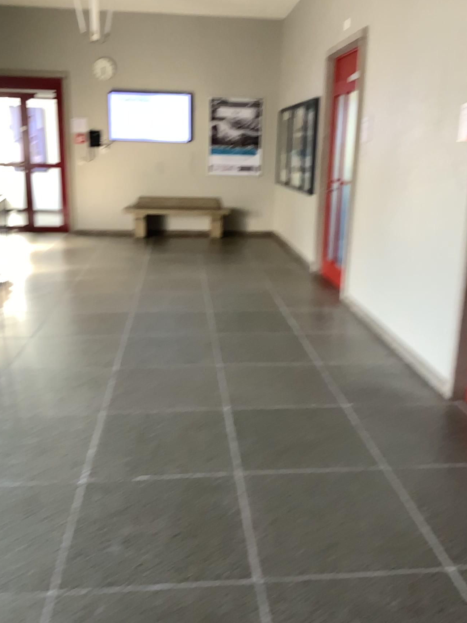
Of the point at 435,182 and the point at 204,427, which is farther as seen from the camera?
the point at 435,182

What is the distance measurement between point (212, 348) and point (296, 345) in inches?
25.2

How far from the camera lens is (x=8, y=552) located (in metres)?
2.15

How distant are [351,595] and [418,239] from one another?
99.9 inches

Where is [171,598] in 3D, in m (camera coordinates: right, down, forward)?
(-0.20, 0.94, 1.94)

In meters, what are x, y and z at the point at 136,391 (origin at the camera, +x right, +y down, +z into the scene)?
(-0.59, 0.49, 3.55)

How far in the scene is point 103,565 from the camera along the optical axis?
209 cm

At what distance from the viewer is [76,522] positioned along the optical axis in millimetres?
2322

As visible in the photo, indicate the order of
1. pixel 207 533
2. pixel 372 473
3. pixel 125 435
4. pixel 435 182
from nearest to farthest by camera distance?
pixel 207 533 → pixel 372 473 → pixel 125 435 → pixel 435 182

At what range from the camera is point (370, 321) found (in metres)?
4.87

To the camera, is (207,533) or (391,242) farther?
(391,242)

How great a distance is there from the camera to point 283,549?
218 cm

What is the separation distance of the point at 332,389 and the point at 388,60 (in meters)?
2.58

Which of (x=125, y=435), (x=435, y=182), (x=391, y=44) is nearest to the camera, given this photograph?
(x=125, y=435)

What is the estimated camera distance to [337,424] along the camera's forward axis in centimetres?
316

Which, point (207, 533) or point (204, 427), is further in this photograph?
point (204, 427)

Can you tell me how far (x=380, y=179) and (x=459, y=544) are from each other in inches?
120

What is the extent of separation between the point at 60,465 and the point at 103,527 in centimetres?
54

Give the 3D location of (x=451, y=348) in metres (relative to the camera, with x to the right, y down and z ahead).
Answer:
(1.28, 0.22, 3.41)

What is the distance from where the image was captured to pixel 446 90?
3469 mm

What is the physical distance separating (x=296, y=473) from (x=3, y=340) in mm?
2697

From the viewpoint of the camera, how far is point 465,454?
9.44 feet

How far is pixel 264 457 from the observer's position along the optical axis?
2821 mm
